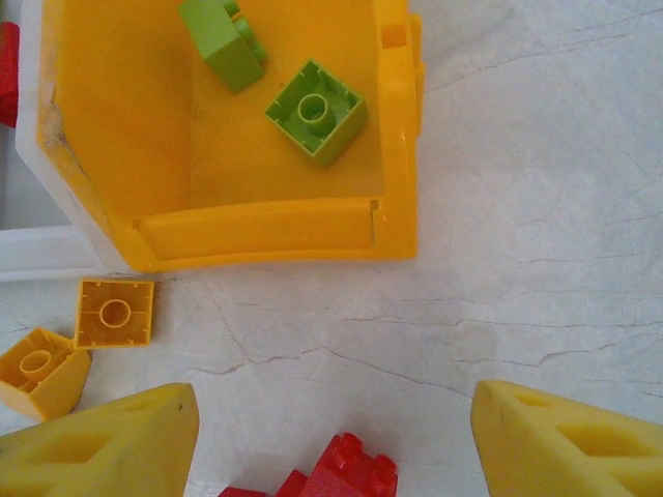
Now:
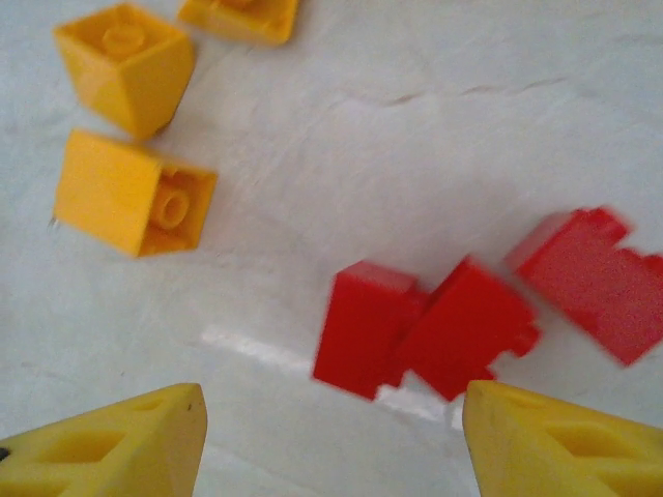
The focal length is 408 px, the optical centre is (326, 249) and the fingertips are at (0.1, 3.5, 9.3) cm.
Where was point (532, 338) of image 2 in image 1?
out of view
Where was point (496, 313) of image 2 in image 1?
out of view
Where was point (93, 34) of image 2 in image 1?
[12, 367]
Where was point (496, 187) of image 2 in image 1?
[300, 421]
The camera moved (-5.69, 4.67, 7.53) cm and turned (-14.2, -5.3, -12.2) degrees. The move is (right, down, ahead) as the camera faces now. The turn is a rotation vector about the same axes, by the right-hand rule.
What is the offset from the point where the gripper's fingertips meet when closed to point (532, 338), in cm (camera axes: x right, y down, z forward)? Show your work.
Match in image 1: out of view, so can't triangulate
Estimated depth ≈ 9.8 cm
Right of the camera = (x − centre x) × depth ÷ focal length = (532 − 326) × 9.8 ÷ 408 = 4.9 cm
Down from the camera = (y − centre y) × depth ÷ focal length = (338 − 249) × 9.8 ÷ 408 = 2.1 cm
From the fingertips = (right, down, depth) − fingertips = (4.9, 2.1, 9.8) − (0.1, 3.5, 9.3) = (4.8, -1.4, 0.5) cm
If I closed now, would that point be between the fingertips? maybe
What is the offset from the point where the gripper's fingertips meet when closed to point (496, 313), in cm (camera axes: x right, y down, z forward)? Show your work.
Match in image 1: out of view, so can't triangulate
Estimated depth ≈ 9.6 cm
Right of the camera = (x − centre x) × depth ÷ focal length = (496 − 326) × 9.6 ÷ 408 = 4.0 cm
Down from the camera = (y − centre y) × depth ÷ focal length = (313 − 249) × 9.6 ÷ 408 = 1.5 cm
From the fingertips = (right, down, depth) − fingertips = (4.0, 1.5, 9.6) − (0.1, 3.5, 9.3) = (3.9, -2.0, 0.3) cm
If I closed now, would that point be between the fingertips? maybe
